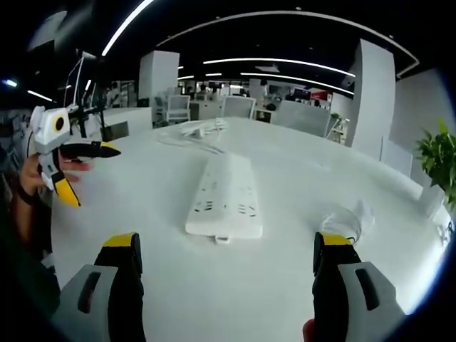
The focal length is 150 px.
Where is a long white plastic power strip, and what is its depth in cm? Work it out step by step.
Location: (223, 196)
Opposite edges: (194, 196), (257, 196)
Span in pixels = 257 - 194 = 63 px
Physical span ≈ 8.8 cm
Distance from the camera = focal length × physical span / span in pixels = 150 × 8.8 / 63 = 21.0 cm
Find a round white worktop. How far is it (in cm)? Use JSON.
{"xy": [142, 236], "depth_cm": 15.6}
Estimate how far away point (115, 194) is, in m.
0.216
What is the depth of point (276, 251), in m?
0.155
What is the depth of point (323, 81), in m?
3.283
